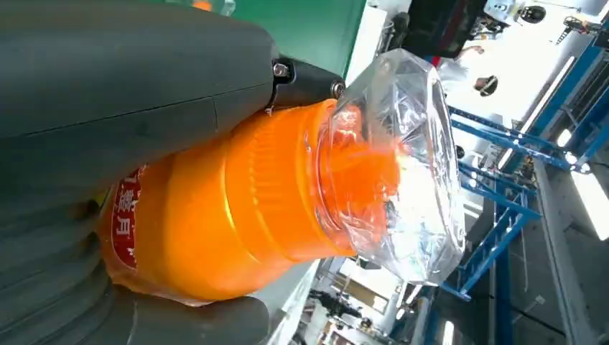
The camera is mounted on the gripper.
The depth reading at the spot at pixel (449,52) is 1.78 m.
